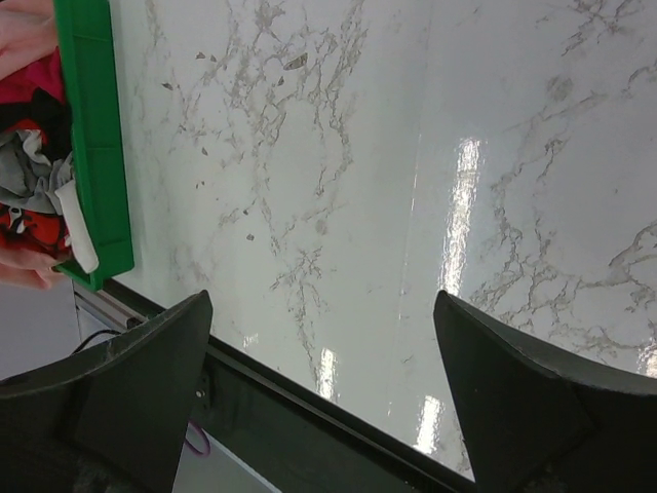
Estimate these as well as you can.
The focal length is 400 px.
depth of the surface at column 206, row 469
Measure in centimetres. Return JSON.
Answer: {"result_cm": 56.2}
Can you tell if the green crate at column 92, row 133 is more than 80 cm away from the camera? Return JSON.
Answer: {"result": false}
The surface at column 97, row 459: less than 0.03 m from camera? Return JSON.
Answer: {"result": false}
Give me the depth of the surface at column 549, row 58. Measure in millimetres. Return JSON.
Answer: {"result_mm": 217}
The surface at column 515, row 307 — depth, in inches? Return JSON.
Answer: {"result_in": 10.1}
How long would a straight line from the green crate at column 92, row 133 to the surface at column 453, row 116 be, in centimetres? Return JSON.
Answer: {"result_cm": 42.6}
